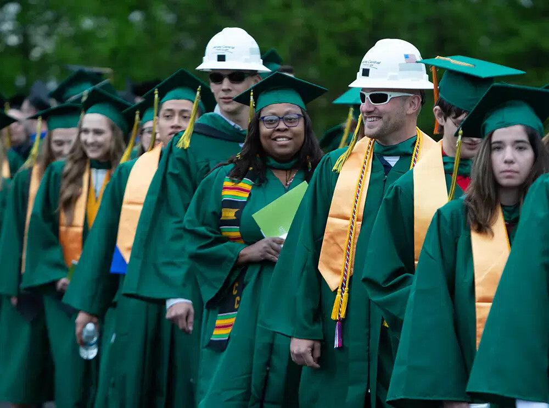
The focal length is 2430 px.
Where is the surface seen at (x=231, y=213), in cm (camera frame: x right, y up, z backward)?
(-23, -5, -1341)

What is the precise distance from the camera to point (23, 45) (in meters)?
38.2

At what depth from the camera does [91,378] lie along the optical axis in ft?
59.2

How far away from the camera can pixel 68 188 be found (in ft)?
59.6

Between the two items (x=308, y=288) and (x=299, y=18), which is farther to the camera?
(x=299, y=18)

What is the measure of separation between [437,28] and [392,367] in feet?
50.7

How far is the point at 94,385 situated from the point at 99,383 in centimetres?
202

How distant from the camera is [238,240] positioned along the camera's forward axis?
1352 centimetres

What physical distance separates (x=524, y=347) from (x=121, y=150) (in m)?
10.2

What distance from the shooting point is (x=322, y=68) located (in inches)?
1059

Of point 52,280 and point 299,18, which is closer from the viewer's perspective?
point 52,280

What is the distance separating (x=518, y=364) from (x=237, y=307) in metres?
5.23

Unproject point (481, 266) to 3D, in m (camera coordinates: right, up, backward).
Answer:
(0.78, -0.24, -9.22)

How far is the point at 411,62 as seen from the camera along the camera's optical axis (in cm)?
1171

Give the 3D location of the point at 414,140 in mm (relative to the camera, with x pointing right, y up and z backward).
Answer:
(665, 300, -11516)

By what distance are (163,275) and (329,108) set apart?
43.7ft

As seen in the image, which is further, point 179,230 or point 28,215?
point 28,215

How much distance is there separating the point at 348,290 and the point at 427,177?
1.00m

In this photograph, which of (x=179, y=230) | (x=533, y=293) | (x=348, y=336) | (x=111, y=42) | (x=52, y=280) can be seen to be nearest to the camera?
(x=533, y=293)

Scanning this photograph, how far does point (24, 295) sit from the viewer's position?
19453 mm

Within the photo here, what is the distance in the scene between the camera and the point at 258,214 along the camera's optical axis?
12961 mm

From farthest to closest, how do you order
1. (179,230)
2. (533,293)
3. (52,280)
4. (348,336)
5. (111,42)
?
(111,42) > (52,280) > (179,230) > (348,336) > (533,293)

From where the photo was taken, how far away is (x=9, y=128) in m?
26.3
